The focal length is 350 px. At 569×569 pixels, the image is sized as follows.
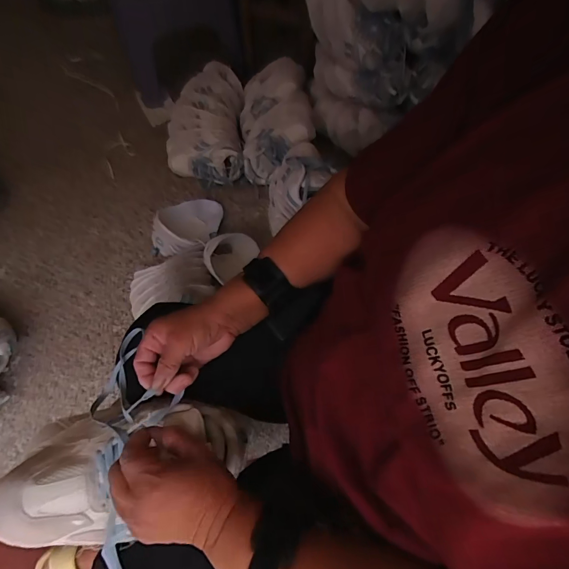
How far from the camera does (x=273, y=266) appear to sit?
37.8 centimetres

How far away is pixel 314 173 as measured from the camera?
2.322ft

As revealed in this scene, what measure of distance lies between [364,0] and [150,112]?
0.810 metres

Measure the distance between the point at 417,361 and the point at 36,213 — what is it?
1202 millimetres

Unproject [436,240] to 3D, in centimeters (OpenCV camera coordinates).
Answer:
(9.2, -2.8, 21.9)

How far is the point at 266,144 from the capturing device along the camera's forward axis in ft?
3.017

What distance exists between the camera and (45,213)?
40.57 inches

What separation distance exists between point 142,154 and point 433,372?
1.148m

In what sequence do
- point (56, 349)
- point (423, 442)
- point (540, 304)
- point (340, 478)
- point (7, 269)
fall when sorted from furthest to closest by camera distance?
point (7, 269), point (56, 349), point (340, 478), point (423, 442), point (540, 304)

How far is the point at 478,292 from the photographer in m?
0.210

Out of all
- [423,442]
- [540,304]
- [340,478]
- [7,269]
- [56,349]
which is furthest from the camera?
[7,269]

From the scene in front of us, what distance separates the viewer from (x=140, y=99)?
47.13 inches

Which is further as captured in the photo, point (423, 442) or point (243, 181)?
point (243, 181)

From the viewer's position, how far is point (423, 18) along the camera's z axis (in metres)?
0.724

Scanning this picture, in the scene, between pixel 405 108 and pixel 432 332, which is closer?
pixel 432 332

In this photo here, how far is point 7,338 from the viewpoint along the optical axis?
2.610ft

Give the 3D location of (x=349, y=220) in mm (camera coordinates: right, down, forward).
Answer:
(63, -65, 352)

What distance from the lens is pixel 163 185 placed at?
1.078 metres

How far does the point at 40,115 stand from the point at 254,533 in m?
1.619

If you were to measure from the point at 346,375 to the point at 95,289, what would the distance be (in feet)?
2.811

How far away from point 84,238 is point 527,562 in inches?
43.71

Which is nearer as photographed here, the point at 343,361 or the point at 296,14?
the point at 343,361

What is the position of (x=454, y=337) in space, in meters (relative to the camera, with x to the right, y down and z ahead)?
(0.102, 0.032, 0.220)
